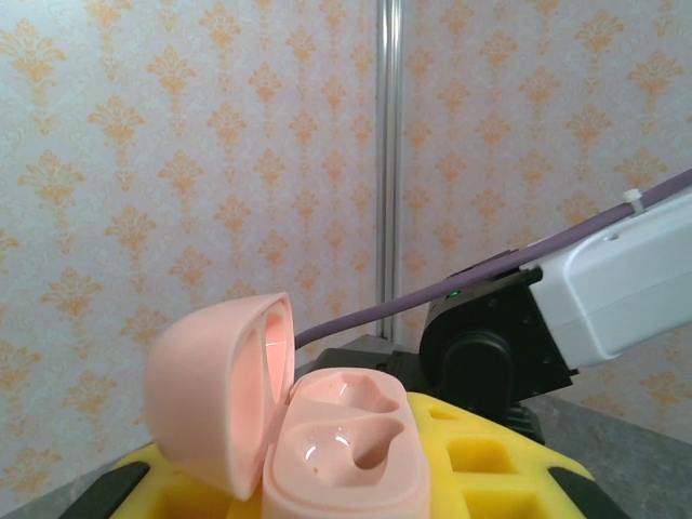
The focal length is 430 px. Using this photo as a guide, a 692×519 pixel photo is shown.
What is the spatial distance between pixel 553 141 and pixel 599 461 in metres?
0.445

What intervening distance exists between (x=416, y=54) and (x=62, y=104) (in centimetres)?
57.6

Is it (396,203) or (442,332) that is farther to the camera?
(396,203)

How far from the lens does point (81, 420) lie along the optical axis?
494 millimetres

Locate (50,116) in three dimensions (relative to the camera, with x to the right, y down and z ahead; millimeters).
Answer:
(-295, -147, 428)

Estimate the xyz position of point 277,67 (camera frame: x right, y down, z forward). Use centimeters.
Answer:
(-9.3, -28.4, 62.3)

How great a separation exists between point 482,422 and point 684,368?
2.264ft

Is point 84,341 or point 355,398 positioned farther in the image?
point 84,341

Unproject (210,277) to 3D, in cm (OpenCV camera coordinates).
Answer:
(-18.3, 2.4, 59.5)

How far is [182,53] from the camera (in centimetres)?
51.6

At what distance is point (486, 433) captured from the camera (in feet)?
0.228

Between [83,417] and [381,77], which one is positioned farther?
[381,77]

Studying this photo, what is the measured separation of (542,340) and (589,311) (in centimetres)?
2.4

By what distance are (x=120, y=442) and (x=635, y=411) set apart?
727mm

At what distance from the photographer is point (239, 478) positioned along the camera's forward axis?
5.5 centimetres

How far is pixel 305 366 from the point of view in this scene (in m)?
0.754

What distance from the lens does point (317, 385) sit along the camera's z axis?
7.8 centimetres

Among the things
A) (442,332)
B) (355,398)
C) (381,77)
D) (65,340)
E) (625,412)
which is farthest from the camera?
(381,77)

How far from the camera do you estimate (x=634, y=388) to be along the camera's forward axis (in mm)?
628

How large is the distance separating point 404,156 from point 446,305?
25.52 inches

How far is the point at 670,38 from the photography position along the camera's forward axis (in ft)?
1.749

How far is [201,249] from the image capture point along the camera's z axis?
0.578m

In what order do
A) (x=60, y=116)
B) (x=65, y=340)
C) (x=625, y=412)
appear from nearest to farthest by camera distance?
(x=60, y=116)
(x=65, y=340)
(x=625, y=412)
